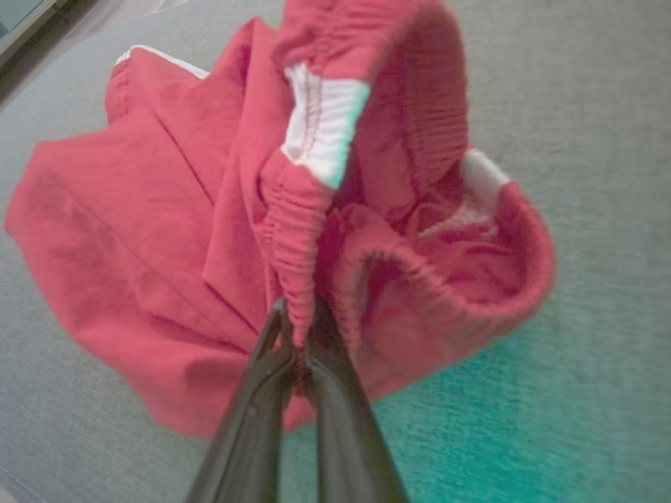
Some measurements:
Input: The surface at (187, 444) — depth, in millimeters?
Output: 128 millimeters
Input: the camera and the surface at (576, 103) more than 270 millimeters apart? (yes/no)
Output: no
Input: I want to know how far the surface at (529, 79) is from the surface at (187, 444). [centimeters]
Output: 21.2 centimeters
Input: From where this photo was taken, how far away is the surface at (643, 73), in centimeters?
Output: 15.0 centimeters
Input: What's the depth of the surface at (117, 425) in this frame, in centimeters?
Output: 14.0 centimeters
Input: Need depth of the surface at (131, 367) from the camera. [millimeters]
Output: 103 millimeters
